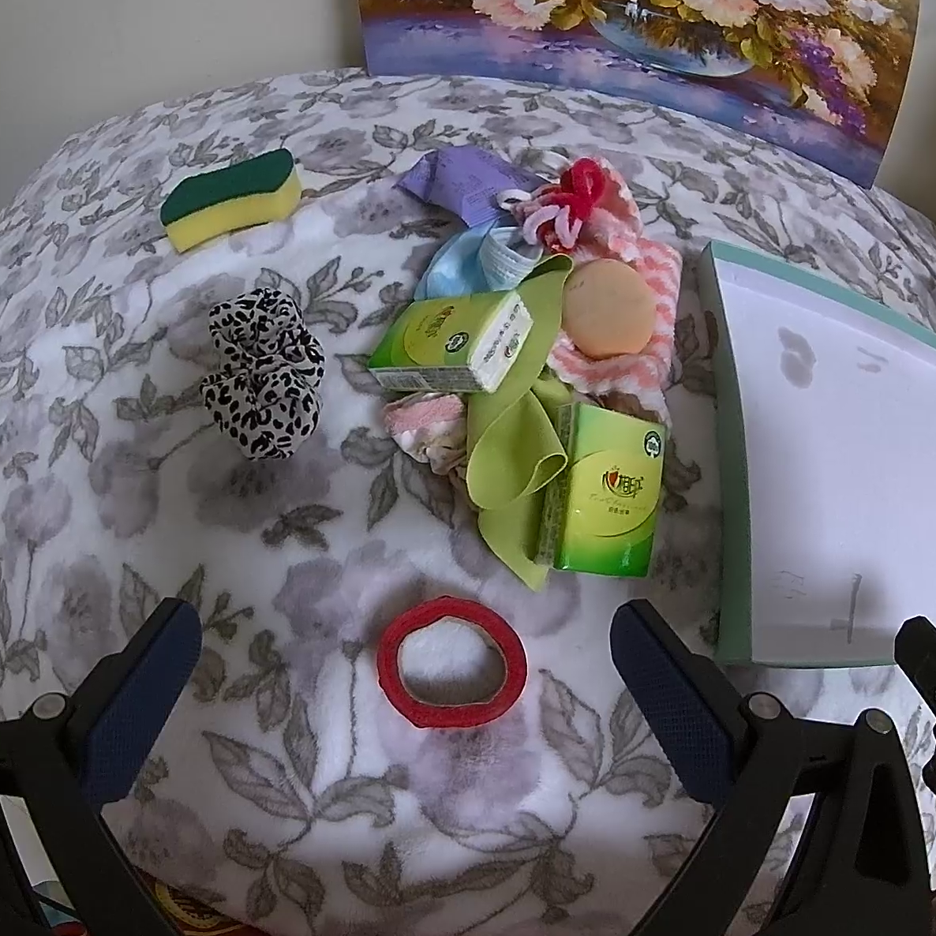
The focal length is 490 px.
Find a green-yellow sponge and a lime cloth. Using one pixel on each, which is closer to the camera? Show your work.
Green-yellow sponge: pixel (257, 190), depth ≈ 26.7 cm
Lime cloth: pixel (516, 454), depth ≈ 17.7 cm
Comparison: 17.7 < 26.7
Closer: lime cloth
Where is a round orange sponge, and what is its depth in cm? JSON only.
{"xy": [608, 301], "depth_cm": 20.1}
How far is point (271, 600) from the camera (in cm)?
20.3
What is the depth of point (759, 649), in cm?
16.6
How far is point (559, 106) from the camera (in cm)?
33.7
